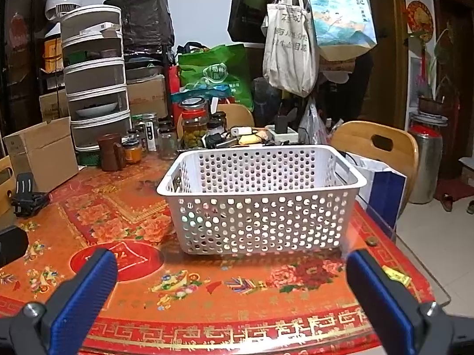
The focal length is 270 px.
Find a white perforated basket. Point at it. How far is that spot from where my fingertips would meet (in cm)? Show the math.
Where the fingertips would meet: pixel (233, 247), depth ≈ 12.9 cm
White perforated basket: pixel (279, 198), depth ≈ 37.1 cm
Forward = object depth - fingertip depth = 37.1 - 12.9 = 24.2 cm
Right of the fingertips ≈ 6.6 cm
Down from the fingertips ≈ 0.0 cm
Total distance = √(forward² + right² + down²) = √(24.2² + 6.6² + 0.0²) = 25.1 cm
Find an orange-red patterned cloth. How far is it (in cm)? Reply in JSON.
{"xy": [177, 311], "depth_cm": 32.7}
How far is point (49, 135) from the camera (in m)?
0.709
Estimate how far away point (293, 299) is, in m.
0.336
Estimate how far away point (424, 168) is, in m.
1.837
